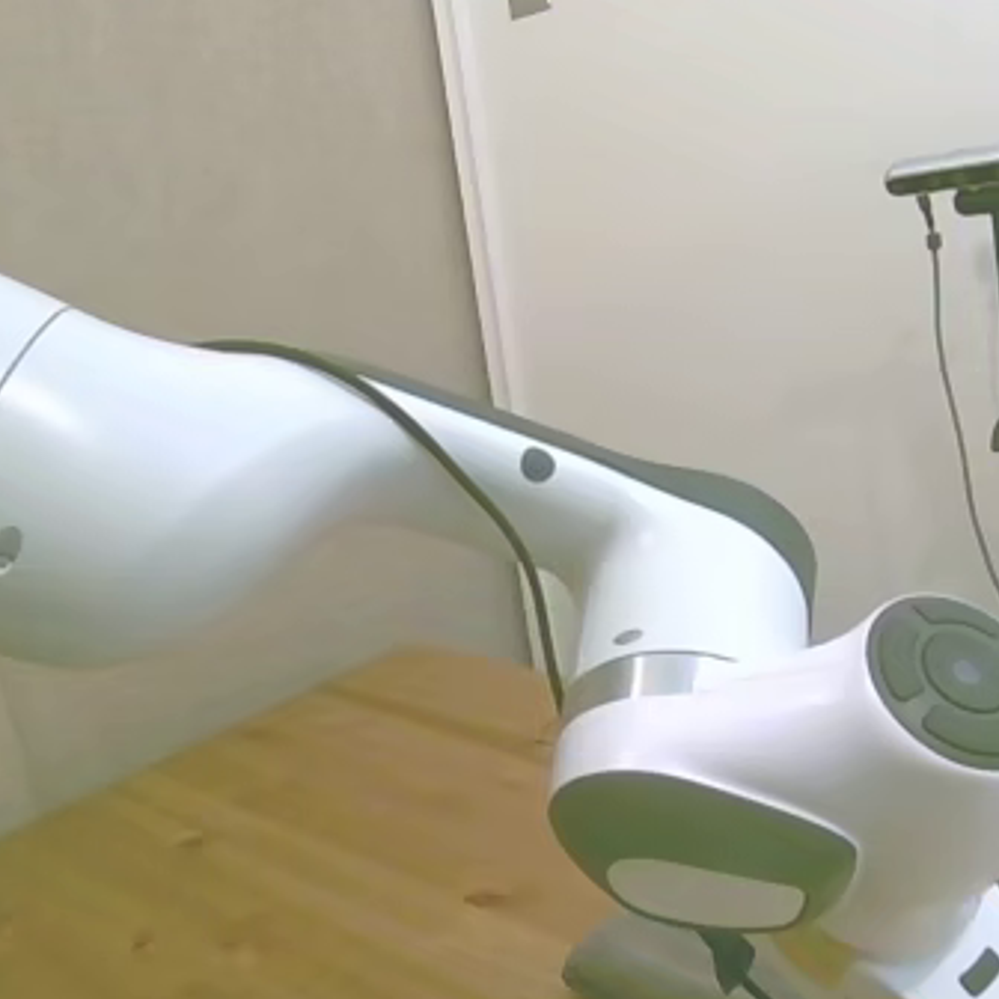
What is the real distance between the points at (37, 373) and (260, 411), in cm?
6.8
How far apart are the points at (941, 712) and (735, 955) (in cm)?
30.3
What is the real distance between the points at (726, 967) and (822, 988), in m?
0.10
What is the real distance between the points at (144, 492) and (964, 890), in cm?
30.6
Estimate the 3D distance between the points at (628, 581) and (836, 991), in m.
0.23
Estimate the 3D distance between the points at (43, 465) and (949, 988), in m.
0.38
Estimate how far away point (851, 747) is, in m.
0.38
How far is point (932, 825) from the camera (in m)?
0.38
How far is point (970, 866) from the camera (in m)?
0.40
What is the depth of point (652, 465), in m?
0.48
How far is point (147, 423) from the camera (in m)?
0.34
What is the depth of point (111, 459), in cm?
32.8
